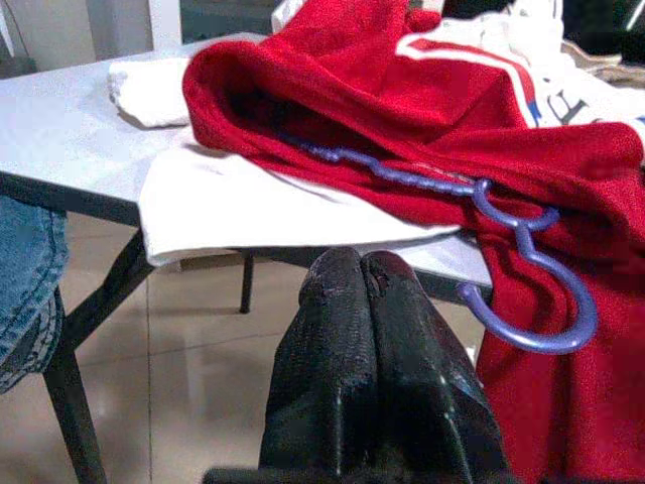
Tell me how far it is between the surface at column 340, row 32 and the surface at column 610, row 379.
1) 125 mm 2) 63 mm 3) 31 mm 4) 250 mm
4) 250 mm

What depth does the camera see the surface at column 312, row 323 at?
1) 41 mm 2) 66 mm
2) 66 mm

Can you tell if the surface at column 592, row 171 is more than 90 mm away from the camera?
1) Yes 2) No
1) Yes

Find which of the surface at column 340, row 32 and the surface at column 364, row 242 lies farther from the camera.
1) the surface at column 340, row 32 2) the surface at column 364, row 242
1) the surface at column 340, row 32

Guess how far the surface at column 610, row 379 is from the lens.
1) 380 mm 2) 176 mm 3) 823 mm 4) 1779 mm
2) 176 mm

Guess how far the surface at column 622, row 368 is from the lens.
1) 116 mm 2) 77 mm 3) 173 mm 4) 260 mm
3) 173 mm

What's the range from the camera to the surface at column 507, row 84?
1) 237 mm 2) 433 mm
1) 237 mm

